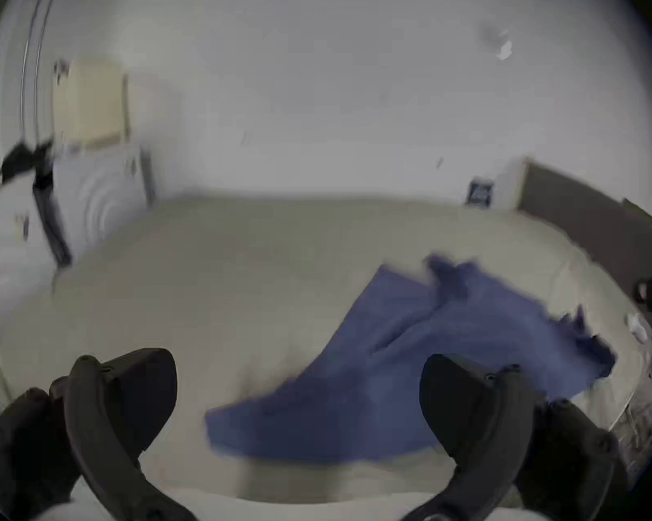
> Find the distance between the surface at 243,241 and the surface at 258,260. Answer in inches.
4.7
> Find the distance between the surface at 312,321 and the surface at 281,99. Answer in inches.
39.1
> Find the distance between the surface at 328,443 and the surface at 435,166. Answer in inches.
48.0
